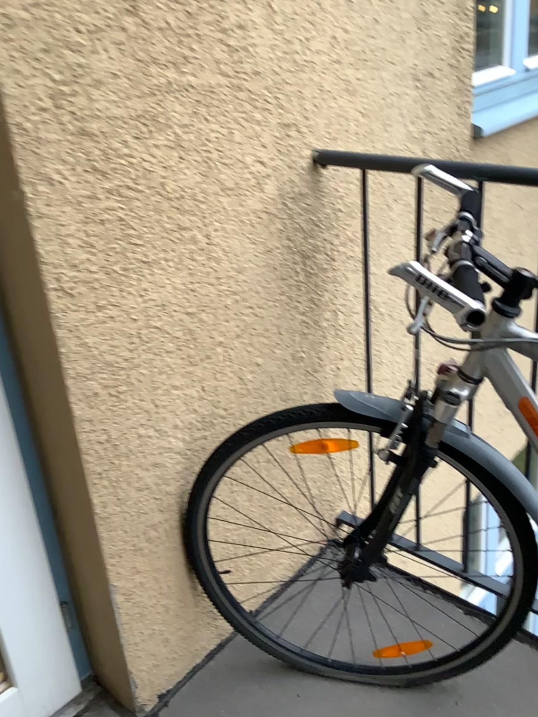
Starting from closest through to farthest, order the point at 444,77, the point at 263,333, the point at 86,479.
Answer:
the point at 86,479
the point at 263,333
the point at 444,77

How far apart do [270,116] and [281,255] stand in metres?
0.29

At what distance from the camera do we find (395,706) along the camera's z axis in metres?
1.58

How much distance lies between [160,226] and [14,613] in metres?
0.80

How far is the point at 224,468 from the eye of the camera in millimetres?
1462

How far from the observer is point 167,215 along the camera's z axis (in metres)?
1.34

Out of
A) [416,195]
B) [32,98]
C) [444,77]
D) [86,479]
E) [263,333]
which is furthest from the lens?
[444,77]

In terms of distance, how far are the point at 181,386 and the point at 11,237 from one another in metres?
0.45

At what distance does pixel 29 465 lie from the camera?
1.45 m

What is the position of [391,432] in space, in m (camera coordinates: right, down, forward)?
(0.22, 0.14, 1.39)

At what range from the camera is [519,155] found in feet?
7.54

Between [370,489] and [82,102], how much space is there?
133 centimetres

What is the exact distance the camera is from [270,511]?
5.93ft

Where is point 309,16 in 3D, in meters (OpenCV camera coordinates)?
(0.08, -0.69, 1.49)

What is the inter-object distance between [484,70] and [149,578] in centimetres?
193

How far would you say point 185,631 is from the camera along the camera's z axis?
1679 millimetres

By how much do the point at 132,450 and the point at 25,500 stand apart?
23 centimetres

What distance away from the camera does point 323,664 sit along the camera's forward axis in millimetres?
1651

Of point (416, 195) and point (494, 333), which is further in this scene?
point (416, 195)

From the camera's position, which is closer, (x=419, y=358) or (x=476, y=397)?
(x=476, y=397)

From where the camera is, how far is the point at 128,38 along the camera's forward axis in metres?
1.18

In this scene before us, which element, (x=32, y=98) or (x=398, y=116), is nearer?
(x=32, y=98)

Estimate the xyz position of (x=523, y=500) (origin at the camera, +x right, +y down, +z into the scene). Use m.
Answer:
(0.45, 0.25, 1.35)
